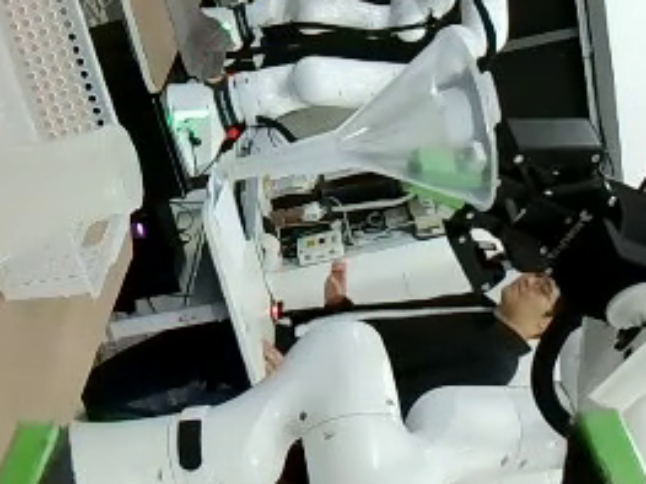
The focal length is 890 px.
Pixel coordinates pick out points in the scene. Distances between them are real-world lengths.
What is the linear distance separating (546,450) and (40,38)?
25.95 inches

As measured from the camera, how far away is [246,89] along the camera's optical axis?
199.1 cm

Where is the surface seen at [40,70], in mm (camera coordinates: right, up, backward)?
(-196, 118, -586)

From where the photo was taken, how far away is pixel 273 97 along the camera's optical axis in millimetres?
1995

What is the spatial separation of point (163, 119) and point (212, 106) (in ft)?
0.416

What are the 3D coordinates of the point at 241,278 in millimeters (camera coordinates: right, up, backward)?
(-203, -93, -2227)

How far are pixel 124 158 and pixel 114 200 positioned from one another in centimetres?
2.3

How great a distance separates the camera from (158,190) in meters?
2.035

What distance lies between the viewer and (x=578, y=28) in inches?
188.88

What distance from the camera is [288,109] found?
2.019 m

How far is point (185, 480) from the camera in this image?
36.00 inches

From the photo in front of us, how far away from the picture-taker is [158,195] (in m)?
2.047

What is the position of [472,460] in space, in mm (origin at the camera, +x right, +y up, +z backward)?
(155, -228, -900)

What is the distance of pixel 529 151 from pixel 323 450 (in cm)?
49.3

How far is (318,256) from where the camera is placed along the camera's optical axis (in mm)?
4984

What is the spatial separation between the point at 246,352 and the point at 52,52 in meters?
1.632

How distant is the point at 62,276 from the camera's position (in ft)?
2.046

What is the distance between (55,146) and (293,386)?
573mm
